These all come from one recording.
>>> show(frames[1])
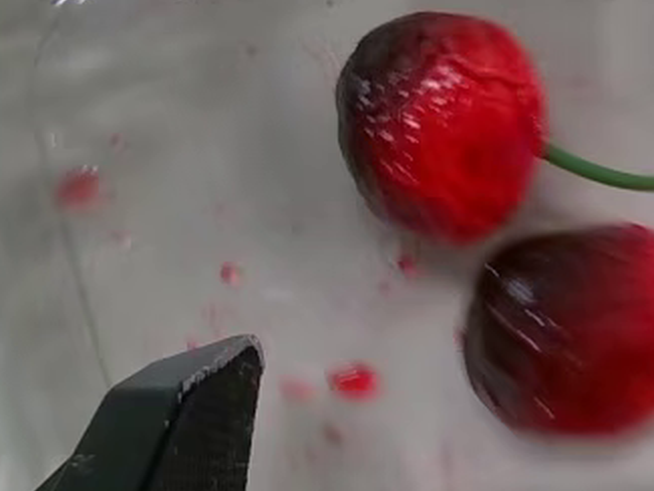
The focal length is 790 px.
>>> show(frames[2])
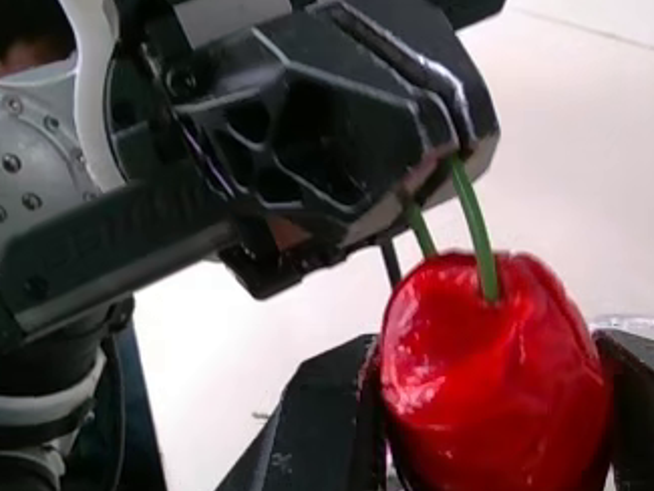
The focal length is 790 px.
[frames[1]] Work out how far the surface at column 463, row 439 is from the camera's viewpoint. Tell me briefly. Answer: Around 11.9 centimetres.
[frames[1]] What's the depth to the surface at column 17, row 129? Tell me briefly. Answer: I'd say 13.5 centimetres.
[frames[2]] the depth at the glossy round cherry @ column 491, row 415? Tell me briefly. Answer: Estimated at 7.5 centimetres.
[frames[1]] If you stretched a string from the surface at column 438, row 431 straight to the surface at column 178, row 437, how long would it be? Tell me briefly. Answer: About 5.6 centimetres.
